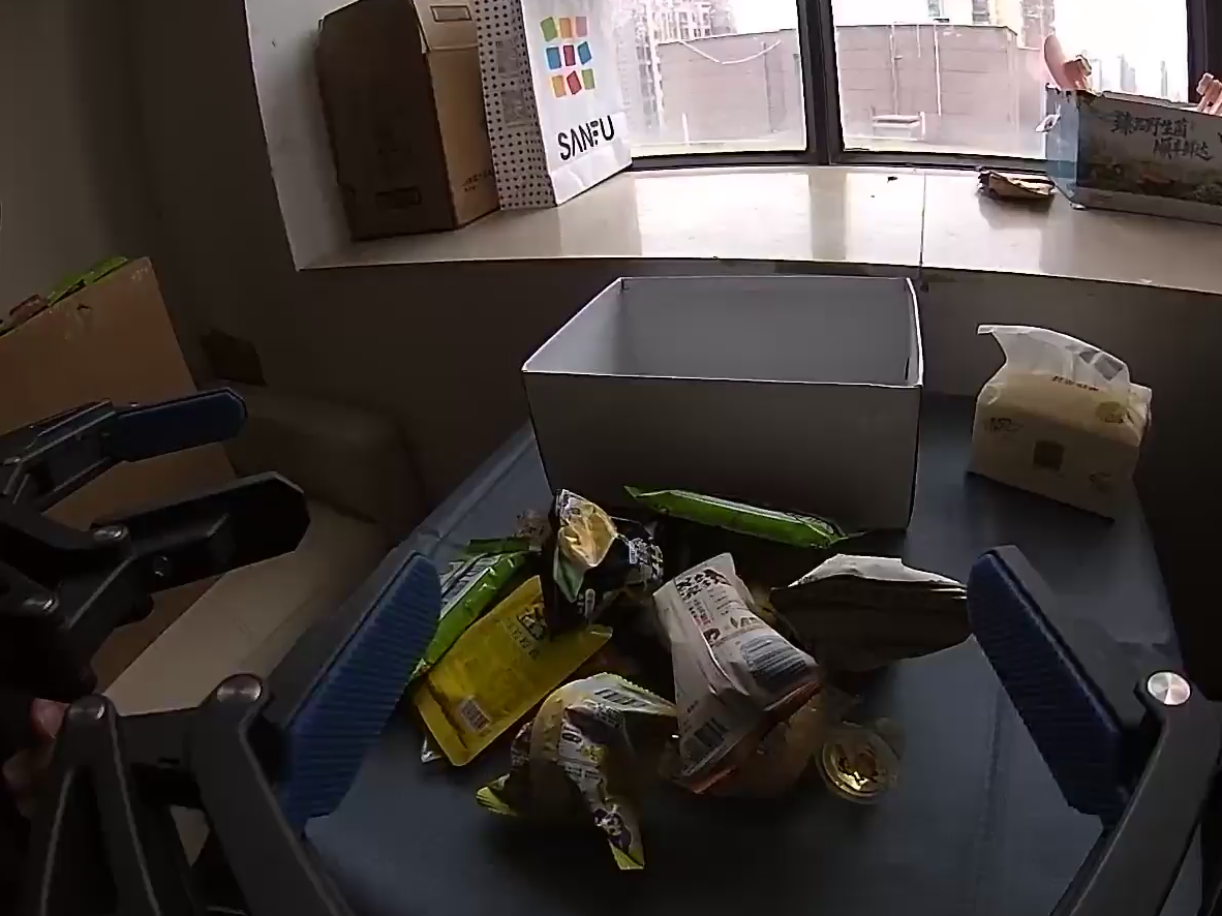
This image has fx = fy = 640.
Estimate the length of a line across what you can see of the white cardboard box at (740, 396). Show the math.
Real size ≈ 28.0 cm
Opposite edges: (525, 386), (919, 405)
Size in the image = √((919 - 525)² + (405 - 386)²) = 394 px
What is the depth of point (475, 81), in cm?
87.9
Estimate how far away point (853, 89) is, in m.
1.022
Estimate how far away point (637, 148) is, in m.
1.216
